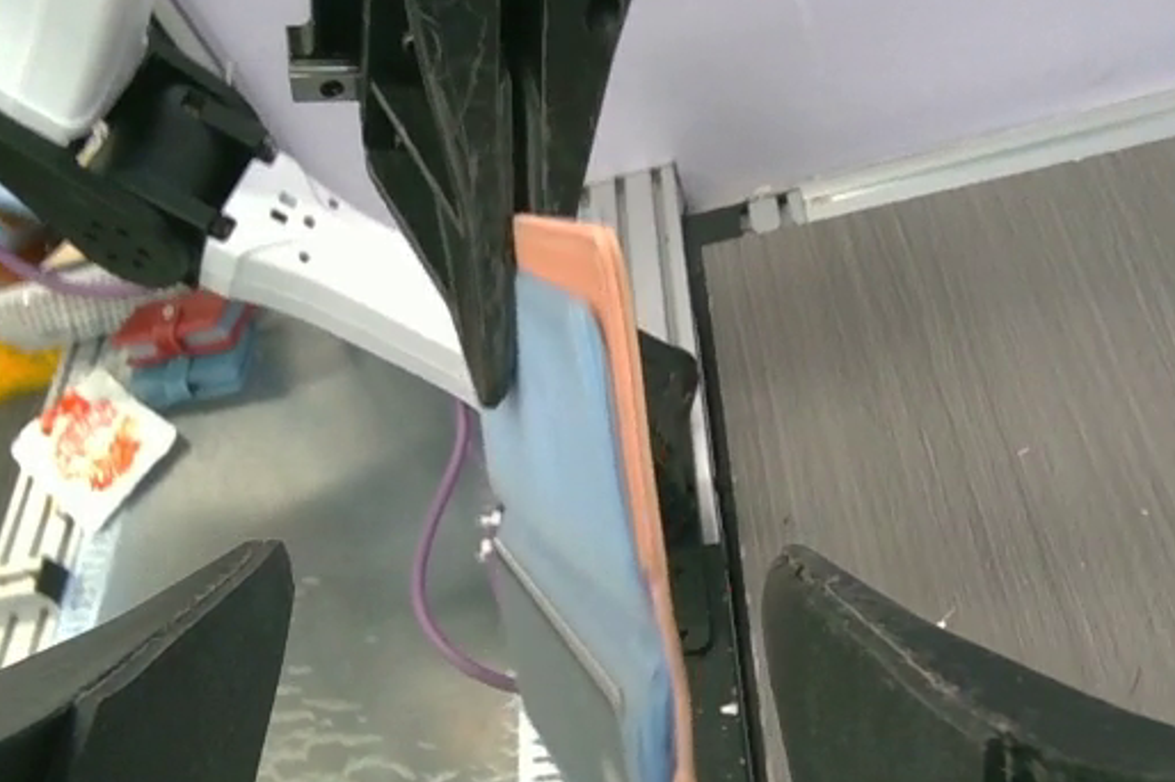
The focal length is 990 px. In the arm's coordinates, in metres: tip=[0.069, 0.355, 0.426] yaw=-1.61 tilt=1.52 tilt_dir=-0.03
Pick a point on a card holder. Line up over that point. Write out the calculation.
Card holder: at (602, 543)
Where the gripper would land: (606, 691)
Error right in the image ≈ 0.006 m
Error up in the image ≈ 0.018 m
Image right, in the arm's axes = (cos(yaw), sin(yaw)) = (cos(-1.61), sin(-1.61)) = (-0.039, -0.999)
Image up, in the arm's axes = (-sin(yaw), cos(yaw)) = (0.999, -0.039)
Move = error right · image right + error up · image up = 0.006 · (-0.039, -0.999) + 0.018 · (0.999, -0.039) = (0.018, -0.007) m
Goal = tip + move = (0.069, 0.355) + (0.018, -0.007) = (0.087, 0.348) m
Distance to move = √(0.018² + (-0.007)²) = 0.019 m
Lined up already (within 0.02 m)? 0.019 < 0.02, so yes
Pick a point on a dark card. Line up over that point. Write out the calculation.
Dark card: at (570, 732)
Where the gripper would land: (606, 691)
Error right in the image ≈ -0.019 m
Error up in the image ≈ 0.008 m, ignoring height (the point only appears below the landing spot because of the viewpoint)
Image right, in the arm's axes = (cos(yaw), sin(yaw)) = (cos(-1.61), sin(-1.61)) = (-0.039, -0.999)
Image up, in the arm's axes = (-sin(yaw), cos(yaw)) = (0.999, -0.039)
Move = error right · image right + error up · image up = -0.019 · (-0.039, -0.999) + 0.008 · (0.999, -0.039) = (0.009, 0.019) m
Goal = tip + move = (0.069, 0.355) + (0.009, 0.019) = (0.078, 0.374) m
Distance to move = √(0.009² + 0.019²) = 0.021 m
Lined up already (within 0.02 m)? 0.021 ≥ 0.02, so no
